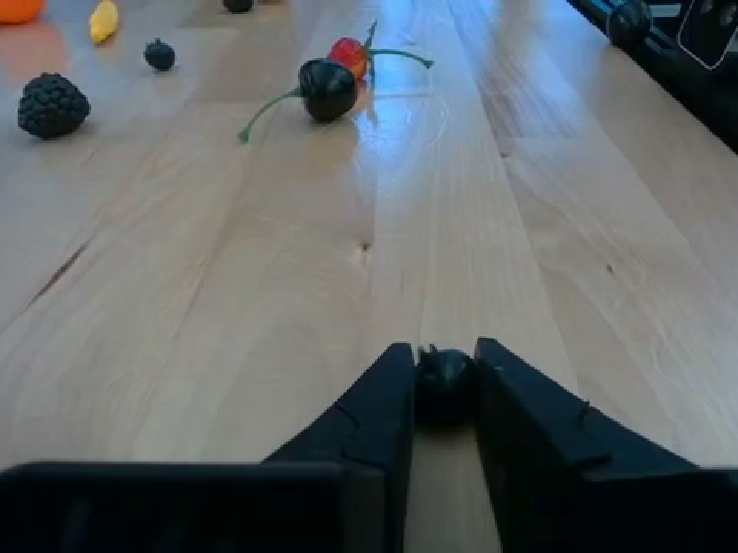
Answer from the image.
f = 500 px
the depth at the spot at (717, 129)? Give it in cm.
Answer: 21.4 centimetres
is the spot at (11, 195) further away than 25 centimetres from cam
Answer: no
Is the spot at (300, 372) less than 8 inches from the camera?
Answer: yes
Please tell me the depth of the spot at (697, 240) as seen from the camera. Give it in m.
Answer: 0.155 metres
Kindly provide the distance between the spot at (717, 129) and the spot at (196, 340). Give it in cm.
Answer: 23.0 centimetres
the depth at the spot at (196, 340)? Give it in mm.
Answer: 127 millimetres
